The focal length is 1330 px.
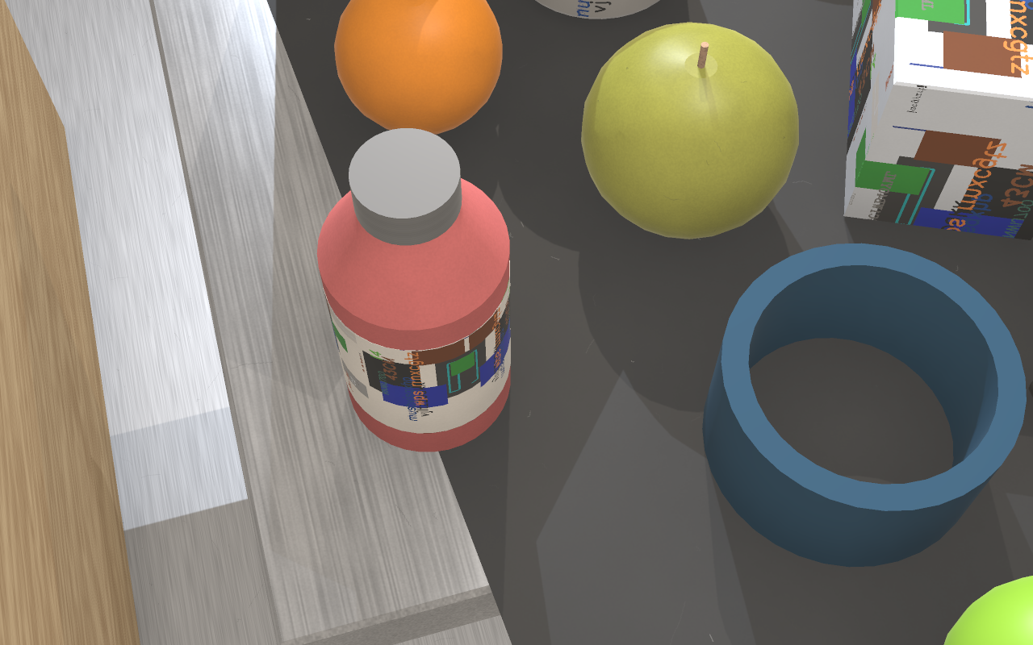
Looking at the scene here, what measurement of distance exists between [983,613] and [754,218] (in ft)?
0.578

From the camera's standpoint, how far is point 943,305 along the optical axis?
1.399ft

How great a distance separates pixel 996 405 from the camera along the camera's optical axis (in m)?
0.403

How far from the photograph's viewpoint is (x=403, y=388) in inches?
16.02

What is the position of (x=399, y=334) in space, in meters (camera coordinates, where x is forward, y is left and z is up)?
(0.378, 0.033, -0.004)

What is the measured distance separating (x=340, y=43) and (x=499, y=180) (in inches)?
3.04

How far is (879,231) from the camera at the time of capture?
0.492 metres

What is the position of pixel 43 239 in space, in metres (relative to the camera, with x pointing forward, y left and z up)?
(1.194, 0.424, 0.074)

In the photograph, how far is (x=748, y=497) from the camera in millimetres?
422

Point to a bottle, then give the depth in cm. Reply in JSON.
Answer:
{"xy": [418, 293], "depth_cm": 37.0}

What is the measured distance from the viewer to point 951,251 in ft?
1.599

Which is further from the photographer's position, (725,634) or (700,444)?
(700,444)

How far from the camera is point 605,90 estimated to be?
0.451 meters

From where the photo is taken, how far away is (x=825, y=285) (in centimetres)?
43.7

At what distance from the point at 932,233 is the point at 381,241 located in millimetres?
229

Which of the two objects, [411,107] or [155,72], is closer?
[411,107]

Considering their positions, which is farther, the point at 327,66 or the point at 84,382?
the point at 84,382

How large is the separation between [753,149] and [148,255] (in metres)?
1.048
